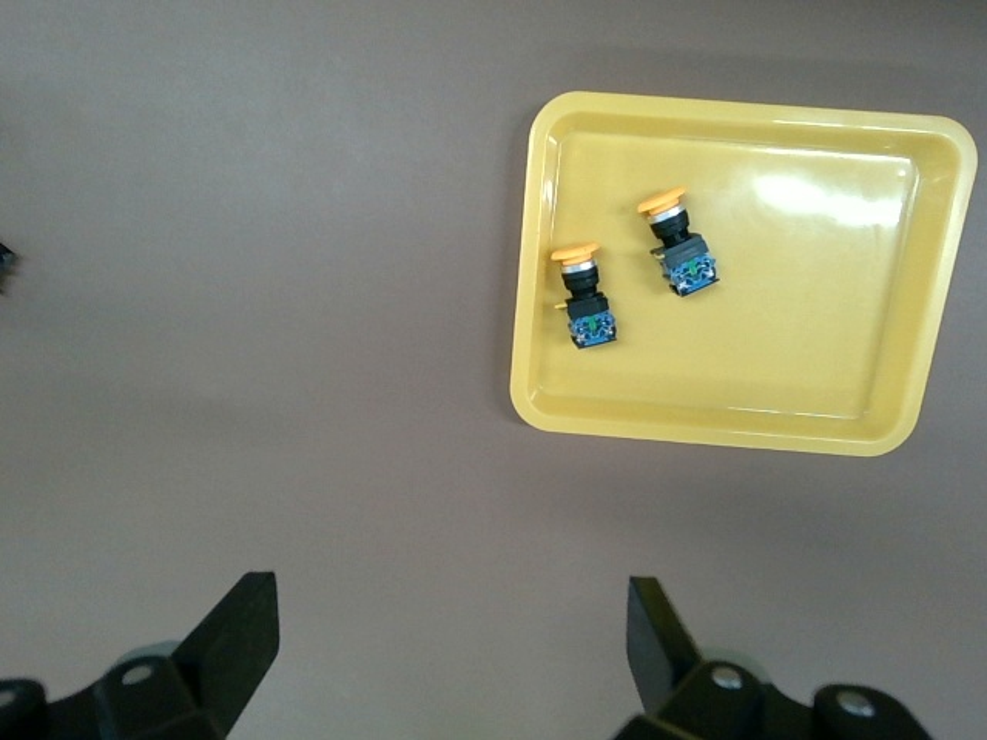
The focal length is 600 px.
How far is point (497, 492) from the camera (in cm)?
53.9
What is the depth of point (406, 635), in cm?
57.4
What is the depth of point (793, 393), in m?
0.509
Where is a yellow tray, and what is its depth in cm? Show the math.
Pixel: (827, 211)
Opposite edges: (520, 257), (946, 289)
Apparent span = sqrt((946 - 520)**2 + (289 - 257)**2) = 427 px
Physical span ~ 33.4 cm
Distance from the camera = focal length * physical span / apparent span = 600 * 33.4 / 427 = 46.9 cm
